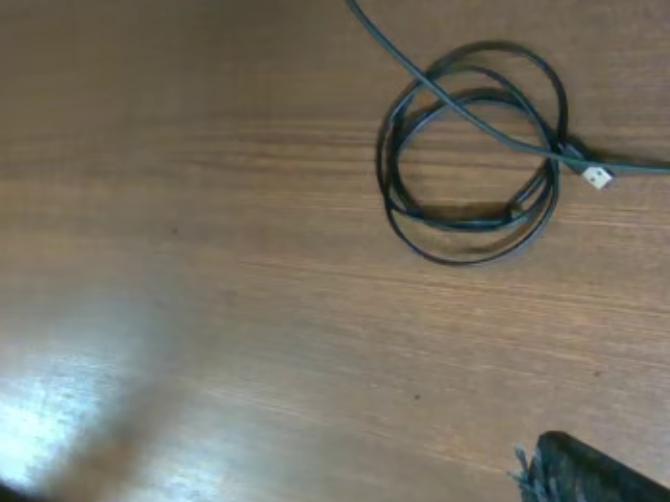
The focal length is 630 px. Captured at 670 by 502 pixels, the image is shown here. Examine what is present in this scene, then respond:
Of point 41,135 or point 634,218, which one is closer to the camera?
point 634,218

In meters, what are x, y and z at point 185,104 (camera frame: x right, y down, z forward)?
(-0.120, -0.117, 0.487)

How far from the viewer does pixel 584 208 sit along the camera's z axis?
0.378m

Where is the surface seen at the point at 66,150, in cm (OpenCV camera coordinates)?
(-24.5, -9.1, 53.9)

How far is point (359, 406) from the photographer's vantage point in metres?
0.430

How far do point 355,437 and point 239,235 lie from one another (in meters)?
0.165

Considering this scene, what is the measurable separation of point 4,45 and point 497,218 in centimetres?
49.7

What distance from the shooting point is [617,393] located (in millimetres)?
372

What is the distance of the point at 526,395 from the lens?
1.280 feet

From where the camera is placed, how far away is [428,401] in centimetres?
41.2

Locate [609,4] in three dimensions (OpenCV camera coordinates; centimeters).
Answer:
(15.2, -13.9, 37.3)

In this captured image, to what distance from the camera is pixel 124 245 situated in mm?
511

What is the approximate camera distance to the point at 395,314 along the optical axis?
0.420 meters

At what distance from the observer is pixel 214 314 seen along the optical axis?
0.476 metres

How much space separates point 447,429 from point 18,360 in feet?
1.320

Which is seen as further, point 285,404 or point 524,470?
point 285,404

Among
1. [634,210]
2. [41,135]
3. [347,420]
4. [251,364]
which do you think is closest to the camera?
[634,210]

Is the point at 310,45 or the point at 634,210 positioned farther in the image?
the point at 310,45

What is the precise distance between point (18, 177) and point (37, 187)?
31mm

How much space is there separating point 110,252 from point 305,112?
8.29 inches

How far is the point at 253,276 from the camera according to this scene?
46.2 cm

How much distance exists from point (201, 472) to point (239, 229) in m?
0.191

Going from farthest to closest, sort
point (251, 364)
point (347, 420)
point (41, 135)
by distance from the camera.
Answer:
point (41, 135) > point (251, 364) > point (347, 420)
